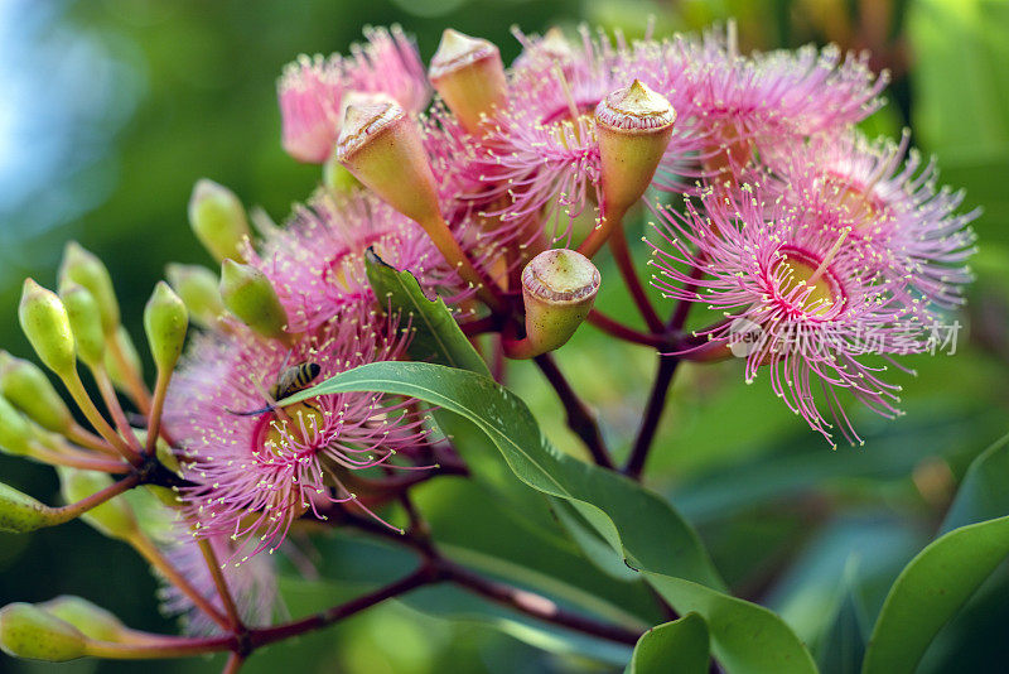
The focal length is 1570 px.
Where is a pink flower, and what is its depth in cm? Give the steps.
Location: (790, 302)
Endpoints: (659, 211), (898, 388)
Size in pixels = √((898 - 659)² + (388 - 211)²) = 297 px
Real size ≈ 4.1 cm
Depth = focal length × real size / size in pixels = 1570 × 4.1 / 297 = 21.7 cm
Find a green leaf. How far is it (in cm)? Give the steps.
Location: (423, 318)
Endpoints: (366, 255), (488, 375)
Size in pixels = √((488 - 366)² + (375 - 255)²) = 171 px
Real size ≈ 2.3 cm
Depth = focal length × real size / size in pixels = 1570 × 2.3 / 171 = 21.1 cm
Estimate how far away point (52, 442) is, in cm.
23.3
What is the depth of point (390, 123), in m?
0.209
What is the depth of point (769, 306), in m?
0.210
